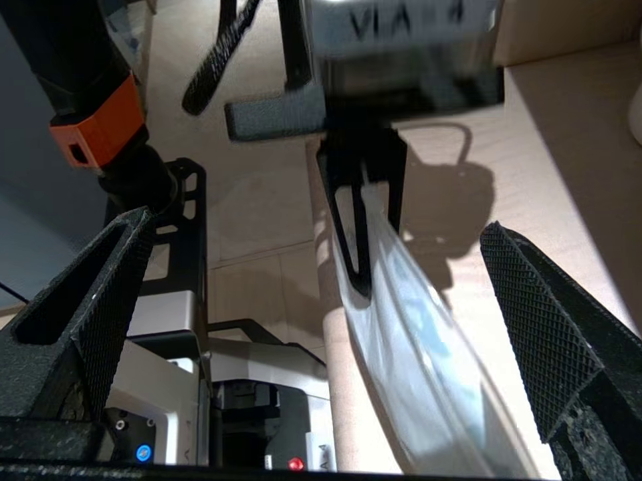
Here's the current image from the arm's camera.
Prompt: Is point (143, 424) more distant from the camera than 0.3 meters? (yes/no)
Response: Yes

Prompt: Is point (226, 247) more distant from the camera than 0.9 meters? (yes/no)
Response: Yes

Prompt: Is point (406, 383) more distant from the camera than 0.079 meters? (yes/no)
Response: Yes

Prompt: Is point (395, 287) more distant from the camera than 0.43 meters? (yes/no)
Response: No

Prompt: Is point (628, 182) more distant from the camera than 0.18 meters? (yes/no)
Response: Yes

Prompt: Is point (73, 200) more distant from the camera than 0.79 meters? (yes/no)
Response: Yes

